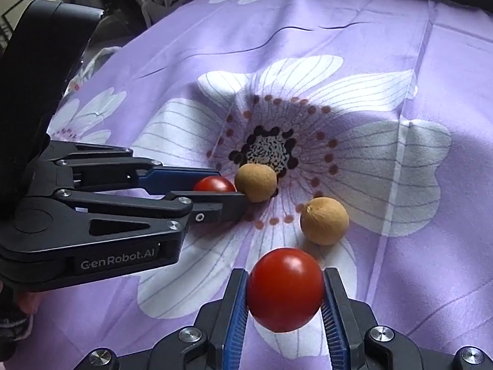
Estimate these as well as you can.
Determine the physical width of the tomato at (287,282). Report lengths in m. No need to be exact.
0.03
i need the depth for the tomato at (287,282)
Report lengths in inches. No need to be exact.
4
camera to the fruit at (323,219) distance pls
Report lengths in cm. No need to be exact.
16
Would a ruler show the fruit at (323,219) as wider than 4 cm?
No.
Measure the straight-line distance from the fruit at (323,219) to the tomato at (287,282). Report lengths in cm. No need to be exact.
6
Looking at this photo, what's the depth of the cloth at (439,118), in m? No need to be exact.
0.17
